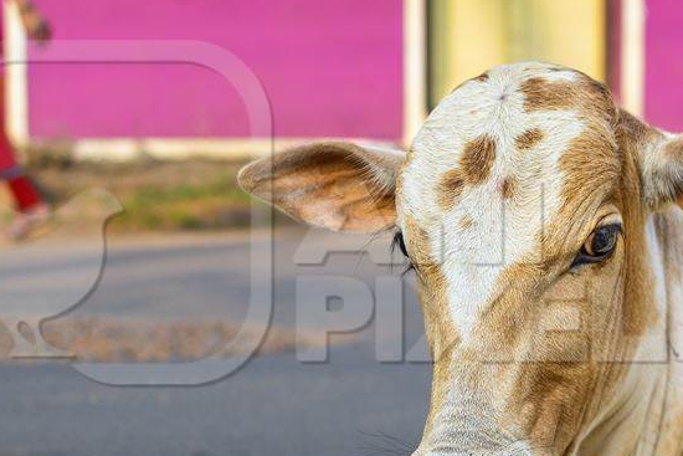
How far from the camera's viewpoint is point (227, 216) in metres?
9.56

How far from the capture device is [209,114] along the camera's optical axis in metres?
11.7

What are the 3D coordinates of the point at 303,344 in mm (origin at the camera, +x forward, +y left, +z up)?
(6398, 147, -452)

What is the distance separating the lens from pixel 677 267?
3320mm

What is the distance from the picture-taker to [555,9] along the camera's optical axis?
1216 centimetres

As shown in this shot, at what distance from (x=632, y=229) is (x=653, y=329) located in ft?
0.71

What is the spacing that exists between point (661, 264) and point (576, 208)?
37 cm

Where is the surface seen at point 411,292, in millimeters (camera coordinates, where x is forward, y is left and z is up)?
(7533, -320, -295)

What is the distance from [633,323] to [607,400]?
16 cm

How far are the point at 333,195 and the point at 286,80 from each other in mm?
8262

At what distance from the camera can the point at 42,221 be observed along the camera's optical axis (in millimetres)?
8555

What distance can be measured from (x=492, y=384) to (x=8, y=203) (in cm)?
720

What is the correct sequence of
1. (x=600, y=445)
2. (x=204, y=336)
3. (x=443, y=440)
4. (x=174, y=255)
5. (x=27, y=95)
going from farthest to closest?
(x=27, y=95) → (x=174, y=255) → (x=204, y=336) → (x=600, y=445) → (x=443, y=440)

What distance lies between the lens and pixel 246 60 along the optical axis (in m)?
11.7

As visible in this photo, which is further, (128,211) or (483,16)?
(483,16)

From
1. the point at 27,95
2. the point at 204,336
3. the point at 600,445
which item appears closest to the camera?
the point at 600,445

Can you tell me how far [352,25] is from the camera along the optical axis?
11.8 meters

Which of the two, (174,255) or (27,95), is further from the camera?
(27,95)

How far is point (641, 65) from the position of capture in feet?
39.2

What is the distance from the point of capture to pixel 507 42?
1215cm

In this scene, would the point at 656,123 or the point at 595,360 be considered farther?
the point at 656,123

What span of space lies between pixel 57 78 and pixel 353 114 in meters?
2.11

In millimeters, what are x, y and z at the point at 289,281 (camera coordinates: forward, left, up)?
(7796, 244, -252)
